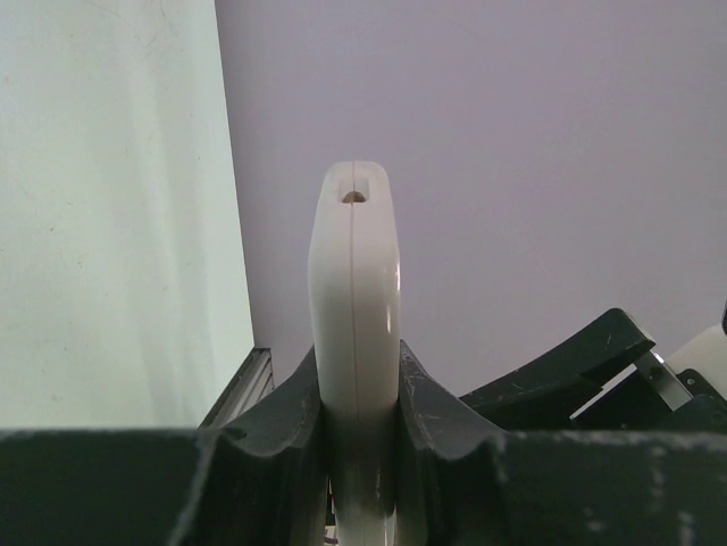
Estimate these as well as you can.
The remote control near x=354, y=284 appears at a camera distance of 9 cm.
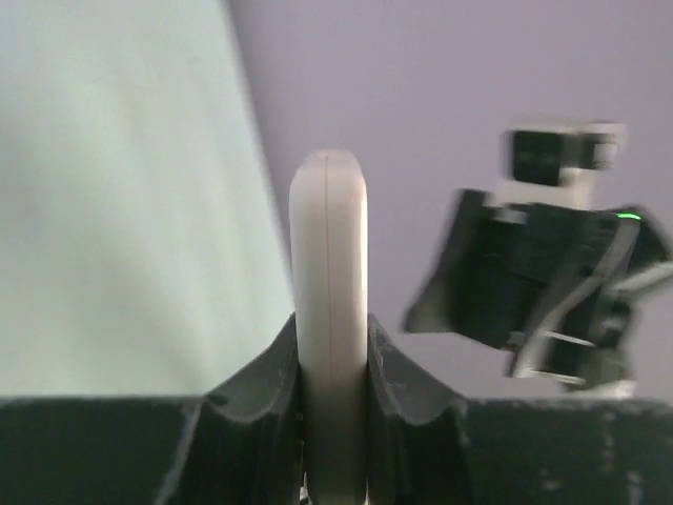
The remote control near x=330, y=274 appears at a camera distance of 10 cm.
